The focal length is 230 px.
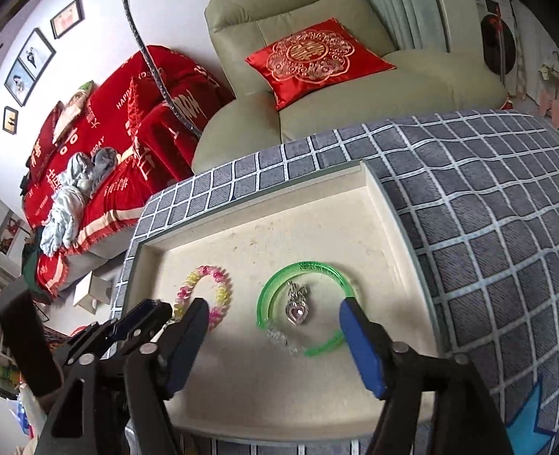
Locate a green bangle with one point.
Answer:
(276, 287)

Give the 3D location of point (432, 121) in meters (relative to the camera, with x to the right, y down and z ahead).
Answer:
(0.207, -0.146, 0.239)

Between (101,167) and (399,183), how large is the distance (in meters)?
1.513

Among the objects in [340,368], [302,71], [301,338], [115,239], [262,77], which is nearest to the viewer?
[340,368]

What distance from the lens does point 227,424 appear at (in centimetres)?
13.3

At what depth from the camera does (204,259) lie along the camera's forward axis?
244mm

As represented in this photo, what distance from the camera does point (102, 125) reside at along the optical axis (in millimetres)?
1064

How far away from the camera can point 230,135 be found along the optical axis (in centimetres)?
55.8

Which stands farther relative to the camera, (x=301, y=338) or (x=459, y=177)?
(x=459, y=177)

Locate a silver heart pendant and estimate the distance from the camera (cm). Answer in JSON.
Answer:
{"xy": [297, 310], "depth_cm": 16.9}

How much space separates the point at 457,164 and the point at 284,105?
1.897 ft

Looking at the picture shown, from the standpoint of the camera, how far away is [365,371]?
72 millimetres

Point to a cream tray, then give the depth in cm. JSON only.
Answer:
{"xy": [317, 227], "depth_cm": 21.3}

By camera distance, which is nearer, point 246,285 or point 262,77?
point 246,285

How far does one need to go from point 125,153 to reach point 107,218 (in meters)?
0.513

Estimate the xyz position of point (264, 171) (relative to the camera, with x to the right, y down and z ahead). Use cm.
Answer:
(-2.0, -7.6, 30.4)

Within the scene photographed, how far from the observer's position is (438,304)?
0.440ft

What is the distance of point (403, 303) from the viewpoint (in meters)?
0.145

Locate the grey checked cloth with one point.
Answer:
[486, 219]

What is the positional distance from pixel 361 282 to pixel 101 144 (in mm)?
1685

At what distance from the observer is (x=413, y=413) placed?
41 mm
